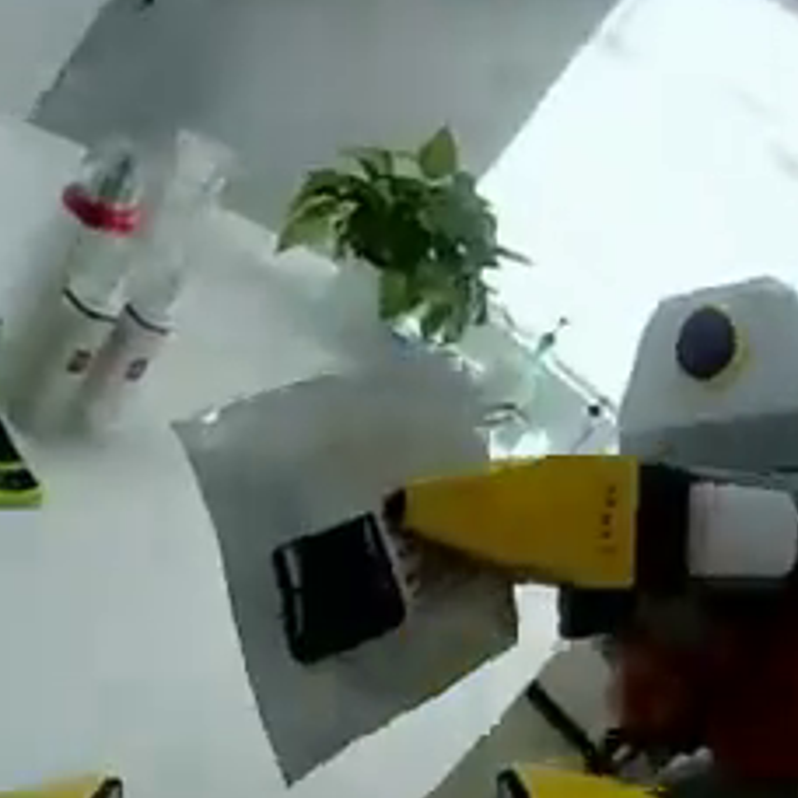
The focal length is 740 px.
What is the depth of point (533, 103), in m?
2.489
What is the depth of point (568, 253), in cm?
247.0
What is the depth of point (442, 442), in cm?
13.3
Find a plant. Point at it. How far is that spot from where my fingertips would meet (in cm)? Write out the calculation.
Where the fingertips would meet: at (285, 726), depth ≈ 12.4 cm
Plant: at (400, 208), depth ≈ 111.4 cm
Forward = object depth - fingertip depth = 111.4 - 12.4 = 99.0 cm
Right of the fingertips ≈ 16.1 cm
Down from the fingertips ≈ -41.6 cm
Total distance = √(forward² + right² + down²) = √(99.0² + 16.1² + (-41.6)²) = 108.6 cm
